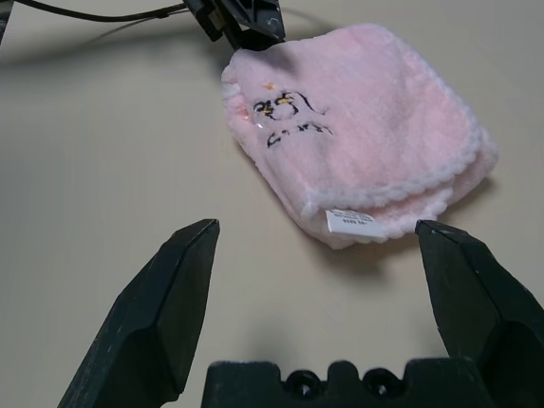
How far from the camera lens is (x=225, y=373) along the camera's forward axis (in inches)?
2.44

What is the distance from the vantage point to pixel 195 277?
0.106 meters

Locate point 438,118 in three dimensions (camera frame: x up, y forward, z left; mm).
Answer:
(52, 221, -100)

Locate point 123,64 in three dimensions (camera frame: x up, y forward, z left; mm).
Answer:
(118, 315, 125)

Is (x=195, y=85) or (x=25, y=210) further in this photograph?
(x=195, y=85)

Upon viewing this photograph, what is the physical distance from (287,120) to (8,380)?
0.179 m

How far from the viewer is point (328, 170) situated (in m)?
0.193

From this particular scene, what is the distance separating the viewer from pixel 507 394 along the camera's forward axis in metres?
0.076

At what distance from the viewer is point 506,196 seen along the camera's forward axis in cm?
22.6

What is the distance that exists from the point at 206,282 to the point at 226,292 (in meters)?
0.065

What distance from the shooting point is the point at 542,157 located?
0.254 m

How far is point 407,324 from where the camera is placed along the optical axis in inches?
6.68

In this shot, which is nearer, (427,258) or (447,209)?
(427,258)

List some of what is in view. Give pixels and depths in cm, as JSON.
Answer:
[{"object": "white tag", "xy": [350, 223], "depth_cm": 18.0}, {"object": "towel", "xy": [358, 128], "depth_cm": 21.4}]

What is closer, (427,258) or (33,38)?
(427,258)

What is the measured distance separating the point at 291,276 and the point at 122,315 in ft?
0.371

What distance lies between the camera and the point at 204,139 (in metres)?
0.252

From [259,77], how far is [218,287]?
0.142m
